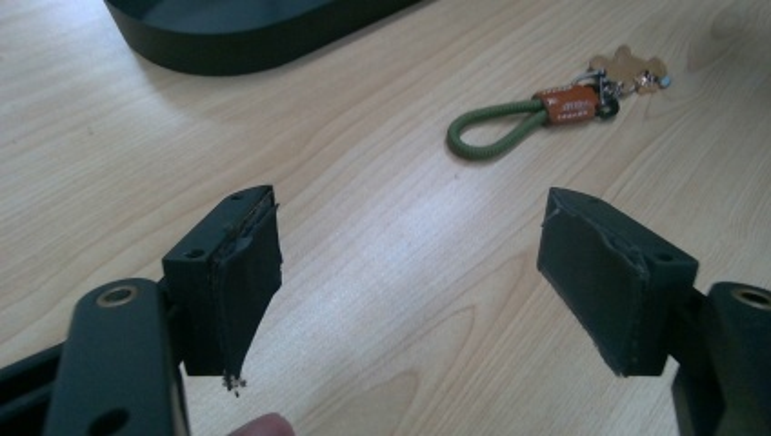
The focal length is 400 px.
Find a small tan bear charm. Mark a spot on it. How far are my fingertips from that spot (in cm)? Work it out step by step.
Where the fingertips would meet: pixel (403, 201), depth ≈ 10.8 cm
Small tan bear charm: pixel (640, 77), depth ≈ 27.1 cm
Forward = object depth − fingertip depth = 27.1 − 10.8 = 16.3 cm
Right of the fingertips ≈ 17.2 cm
Down from the fingertips ≈ -9.3 cm
Straight-line distance = √(forward² + right² + down²) = √(16.3² + 17.2² + (-9.3)²) = 25.5 cm
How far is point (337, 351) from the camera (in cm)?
16.4
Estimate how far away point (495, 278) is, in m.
0.186
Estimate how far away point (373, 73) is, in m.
0.254
